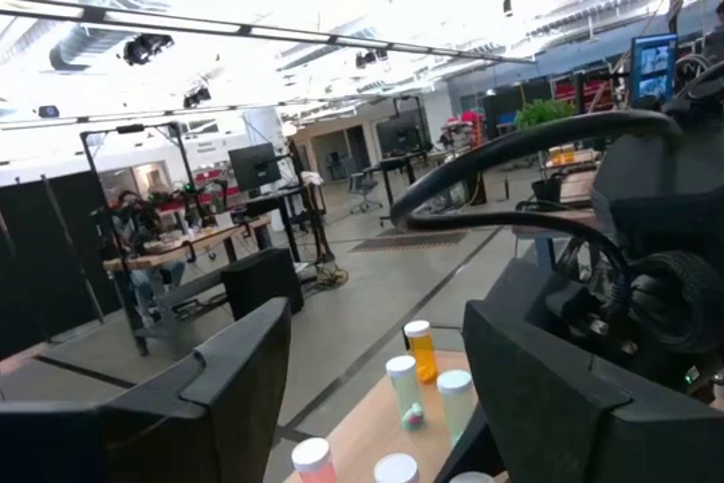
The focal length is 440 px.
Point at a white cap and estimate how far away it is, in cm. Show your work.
Position in the image: (311, 454)
Opposite edges: (293, 459), (329, 450)
Size in pixels = sqrt((329 - 293)^2 + (459 - 450)^2) = 37 px
True size ≈ 2.5 cm
Distance from the camera = focal length * true size / size in pixels = 440 * 2.5 / 37 = 29.7 cm
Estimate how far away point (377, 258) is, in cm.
478.7
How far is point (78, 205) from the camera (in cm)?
459.0
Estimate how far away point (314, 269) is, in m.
4.668
